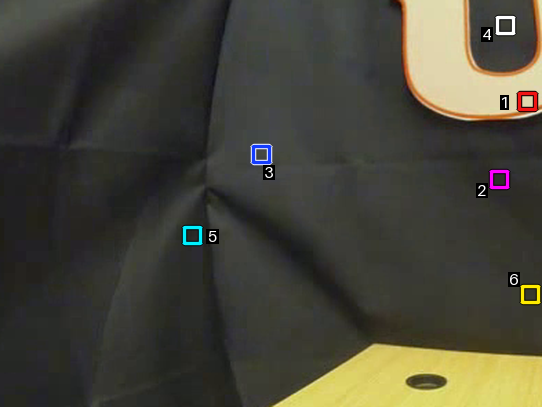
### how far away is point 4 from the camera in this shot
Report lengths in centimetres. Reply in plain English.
Roughly 55.4 centimeters.

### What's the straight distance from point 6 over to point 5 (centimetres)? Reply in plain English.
Around 55.0 centimeters.

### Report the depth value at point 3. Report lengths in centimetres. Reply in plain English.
Around 76.7 centimeters.

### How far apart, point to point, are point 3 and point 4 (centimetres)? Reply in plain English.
Just about 46.0 centimeters.

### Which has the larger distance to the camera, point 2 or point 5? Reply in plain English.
It would be point 5.

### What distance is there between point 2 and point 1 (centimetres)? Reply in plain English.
Roughly 14.0 centimeters.

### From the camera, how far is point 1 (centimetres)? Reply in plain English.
Roughly 53.9 centimeters from the viewpoint.

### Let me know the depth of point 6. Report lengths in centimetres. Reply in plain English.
Approximately 54.9 centimeters.

